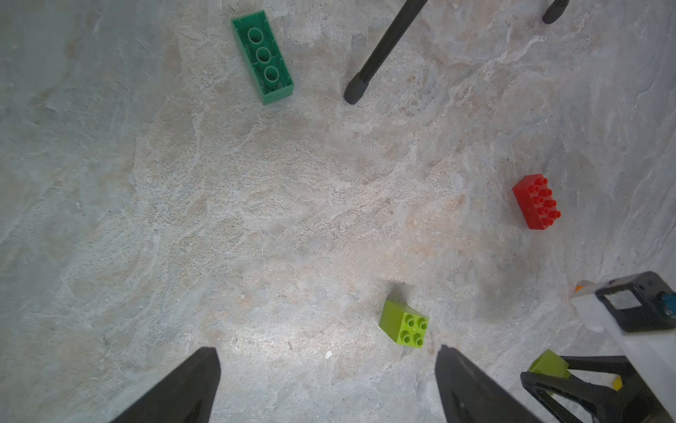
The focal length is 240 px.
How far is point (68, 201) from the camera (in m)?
0.191
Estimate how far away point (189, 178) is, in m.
0.213
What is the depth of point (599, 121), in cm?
34.3
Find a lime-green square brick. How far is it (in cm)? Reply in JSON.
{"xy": [402, 323], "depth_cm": 24.0}
